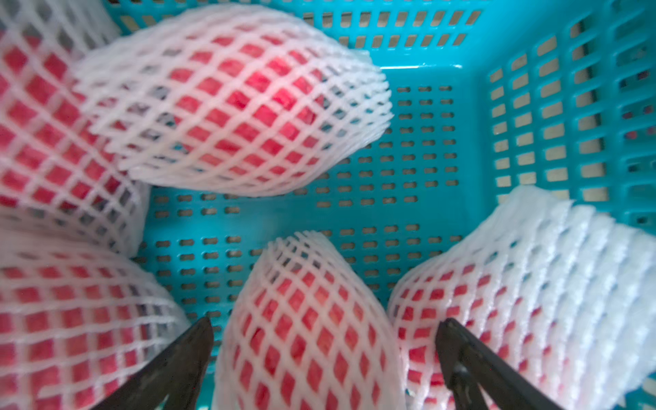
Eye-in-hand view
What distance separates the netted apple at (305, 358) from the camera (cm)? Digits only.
8
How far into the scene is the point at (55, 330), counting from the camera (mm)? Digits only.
87
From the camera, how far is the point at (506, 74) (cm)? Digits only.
14
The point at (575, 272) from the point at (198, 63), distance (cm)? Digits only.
16
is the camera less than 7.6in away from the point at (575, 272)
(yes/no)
Yes.
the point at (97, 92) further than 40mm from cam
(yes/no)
Yes.
